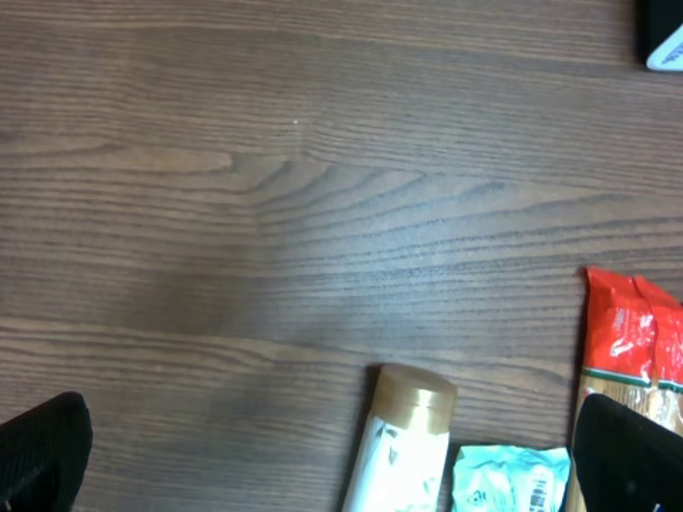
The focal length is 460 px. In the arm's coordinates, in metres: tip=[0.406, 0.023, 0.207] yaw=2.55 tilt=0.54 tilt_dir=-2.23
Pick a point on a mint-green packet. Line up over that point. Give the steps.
Mint-green packet: pixel (510, 477)
Going straight down, the gripper lands at: (309, 334)
Offset right in the image ≈ 0.124 m
Offset up in the image ≈ -0.084 m
Image right, in the arm's axes = (cos(yaw), sin(yaw)) = (cos(2.55), sin(2.55)) = (-0.830, 0.558)
Image up, in the arm's axes = (-sin(yaw), cos(yaw)) = (-0.558, -0.830)
Move = offset right × image right + offset up × image up = 0.124 × (-0.830, 0.558) + (-0.084) × (-0.558, -0.830) = (-0.056, 0.139) m
Target = tip + move = (0.406, 0.023) + (-0.056, 0.139) = (0.350, 0.162) m
Distance to move = √((-0.056)² + 0.139²) = 0.150 m
Lined up before moving (within 0.02 m)? 0.150 ≥ 0.02, so no
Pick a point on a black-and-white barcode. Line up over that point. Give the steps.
Black-and-white barcode: pixel (541, 485)
Going straight down, the gripper lands at: (309, 334)
Offset right in the image ≈ 0.144 m
Offset up in the image ≈ -0.091 m
Image right, in the arm's axes = (cos(yaw), sin(yaw)) = (cos(2.55), sin(2.55)) = (-0.830, 0.558)
Image up, in the arm's axes = (-sin(yaw), cos(yaw)) = (-0.558, -0.830)
Move = offset right × image right + offset up × image up = 0.144 × (-0.830, 0.558) + (-0.091) × (-0.558, -0.830) = (-0.069, 0.156) m
Target = tip + move = (0.406, 0.023) + (-0.069, 0.156) = (0.337, 0.179) m
Distance to move = √((-0.069)² + 0.156²) = 0.171 m
Lined up before moving (within 0.02 m)? 0.171 ≥ 0.02, so no
